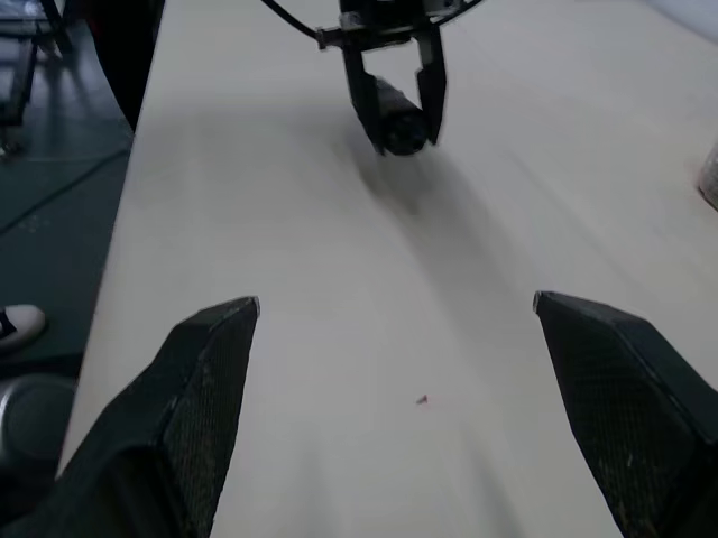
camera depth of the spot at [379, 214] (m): 0.31
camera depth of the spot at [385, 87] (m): 0.31
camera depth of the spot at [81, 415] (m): 0.21
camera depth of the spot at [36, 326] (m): 1.10
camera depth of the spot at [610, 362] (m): 0.07
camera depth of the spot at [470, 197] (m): 0.33
